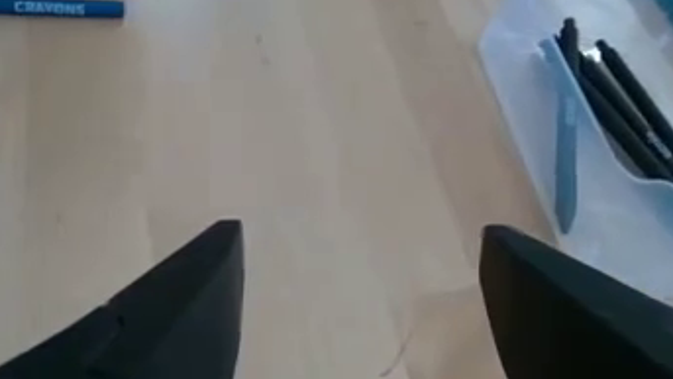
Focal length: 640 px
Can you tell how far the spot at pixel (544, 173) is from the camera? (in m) 0.324 metres
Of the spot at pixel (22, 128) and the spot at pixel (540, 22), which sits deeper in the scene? the spot at pixel (540, 22)
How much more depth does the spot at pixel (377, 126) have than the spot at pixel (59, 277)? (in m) 0.090 metres
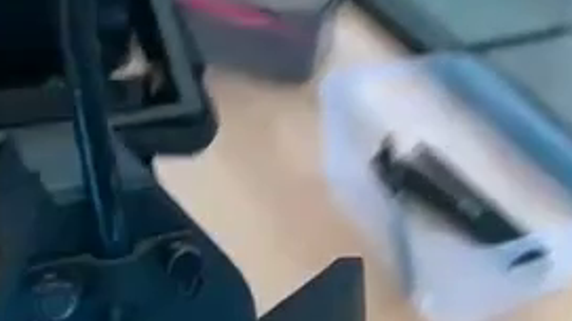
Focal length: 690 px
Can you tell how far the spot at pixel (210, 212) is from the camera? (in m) 0.495 metres
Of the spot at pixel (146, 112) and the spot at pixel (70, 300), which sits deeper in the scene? the spot at pixel (146, 112)
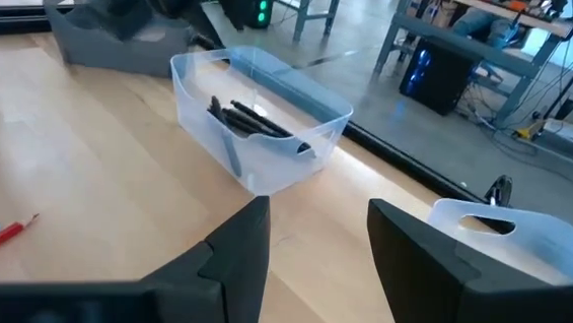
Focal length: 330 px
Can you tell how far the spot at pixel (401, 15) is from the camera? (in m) 2.992 metres
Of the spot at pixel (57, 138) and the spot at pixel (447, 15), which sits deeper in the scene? the spot at pixel (447, 15)
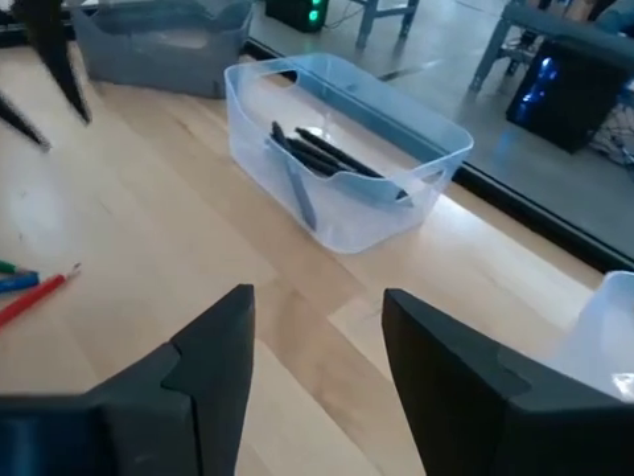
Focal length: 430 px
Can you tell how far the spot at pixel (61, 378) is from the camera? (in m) 0.229 metres
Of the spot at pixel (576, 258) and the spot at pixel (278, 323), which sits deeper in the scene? the spot at pixel (576, 258)
